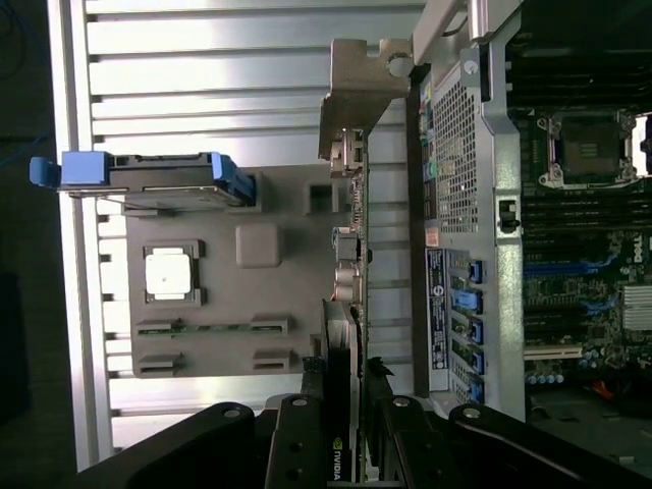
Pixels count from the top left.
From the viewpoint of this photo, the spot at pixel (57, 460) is 127 cm away.
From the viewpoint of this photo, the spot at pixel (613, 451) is 29 cm away.
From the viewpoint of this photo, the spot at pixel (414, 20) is 40 cm away.
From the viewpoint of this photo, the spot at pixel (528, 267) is 39 cm away.
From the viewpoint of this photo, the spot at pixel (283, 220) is 40 cm away.
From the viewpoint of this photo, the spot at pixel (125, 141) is 40 cm away.
